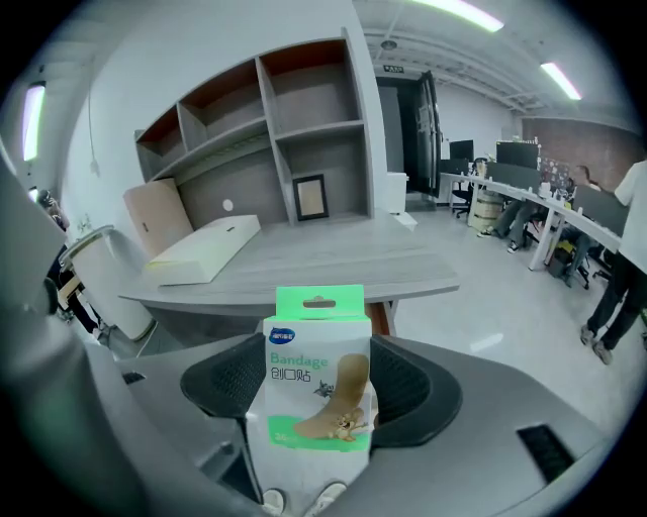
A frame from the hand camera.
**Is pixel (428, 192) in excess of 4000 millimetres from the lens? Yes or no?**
No.

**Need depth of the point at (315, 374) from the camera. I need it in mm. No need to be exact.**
81 millimetres.

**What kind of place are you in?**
You are in an office with desks, monitors and people in the background.

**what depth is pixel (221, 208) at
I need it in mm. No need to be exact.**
588 millimetres.

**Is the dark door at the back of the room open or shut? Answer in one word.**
Open

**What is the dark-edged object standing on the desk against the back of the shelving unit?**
It is a small picture frame with a dark border.

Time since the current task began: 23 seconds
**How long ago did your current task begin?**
23 seconds ago

